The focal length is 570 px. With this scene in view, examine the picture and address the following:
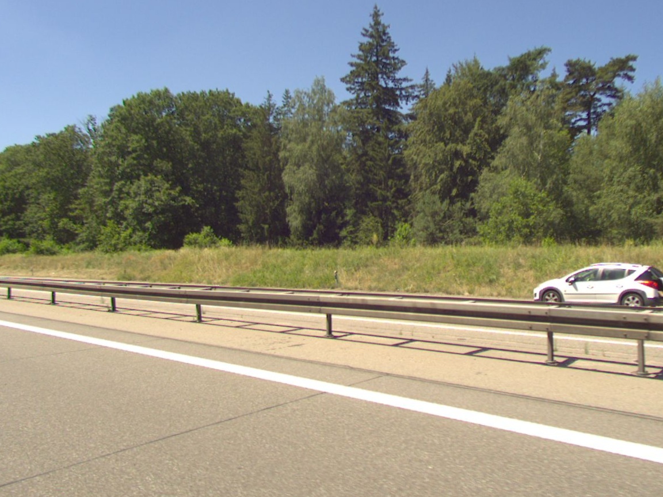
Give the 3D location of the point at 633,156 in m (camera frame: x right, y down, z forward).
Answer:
(20.35, -6.06, 37.87)

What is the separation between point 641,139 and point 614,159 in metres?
3.05

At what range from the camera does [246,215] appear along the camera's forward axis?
70.2 metres

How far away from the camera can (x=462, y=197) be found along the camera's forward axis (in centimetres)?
5506

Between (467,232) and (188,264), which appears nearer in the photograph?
(467,232)

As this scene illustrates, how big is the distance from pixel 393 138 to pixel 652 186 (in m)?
34.8

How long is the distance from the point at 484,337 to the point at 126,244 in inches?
2878

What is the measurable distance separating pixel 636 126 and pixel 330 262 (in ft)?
72.2

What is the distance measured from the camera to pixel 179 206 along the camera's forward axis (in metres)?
78.0

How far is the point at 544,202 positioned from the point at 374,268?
12.5m

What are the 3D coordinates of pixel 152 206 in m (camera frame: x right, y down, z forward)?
(-23.10, -5.34, 75.38)

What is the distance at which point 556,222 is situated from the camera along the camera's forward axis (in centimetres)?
4084

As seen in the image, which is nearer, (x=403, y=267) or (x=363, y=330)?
(x=363, y=330)

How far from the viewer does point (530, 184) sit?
39.6 m

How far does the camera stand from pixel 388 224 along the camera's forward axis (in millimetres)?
61782

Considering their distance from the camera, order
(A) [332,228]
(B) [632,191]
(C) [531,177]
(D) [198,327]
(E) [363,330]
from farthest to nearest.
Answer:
(A) [332,228] > (C) [531,177] > (B) [632,191] > (D) [198,327] > (E) [363,330]

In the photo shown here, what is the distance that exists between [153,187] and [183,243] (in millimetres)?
8408

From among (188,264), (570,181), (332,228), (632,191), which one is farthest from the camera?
(332,228)

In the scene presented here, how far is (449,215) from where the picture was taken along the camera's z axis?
157 feet

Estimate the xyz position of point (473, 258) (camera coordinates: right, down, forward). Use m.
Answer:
(8.07, 0.55, 32.13)

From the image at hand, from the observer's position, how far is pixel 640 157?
39629mm

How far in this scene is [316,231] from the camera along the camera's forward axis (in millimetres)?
62147

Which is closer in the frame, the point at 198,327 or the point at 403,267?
the point at 198,327
